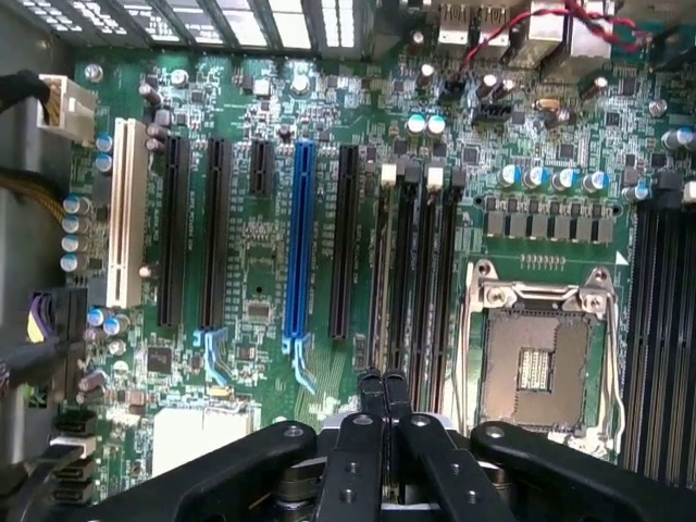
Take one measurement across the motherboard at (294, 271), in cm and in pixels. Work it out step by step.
True size ≈ 27.1 cm
Edge pixels: (70, 274), (630, 268)
Size in the image = sqrt((630 - 70)^2 + (274 - 268)^2) = 560 px
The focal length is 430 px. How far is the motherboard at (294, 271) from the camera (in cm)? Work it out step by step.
Distance from the camera = focal length * true size / size in the image = 430 * 27.1 / 560 = 20.8 cm
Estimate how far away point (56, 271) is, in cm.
20.7
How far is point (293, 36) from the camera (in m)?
0.188
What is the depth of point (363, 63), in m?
0.204
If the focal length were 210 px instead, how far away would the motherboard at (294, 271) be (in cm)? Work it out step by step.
Distance from the camera = focal length * true size / size in the image = 210 * 27.1 / 560 = 10.2 cm
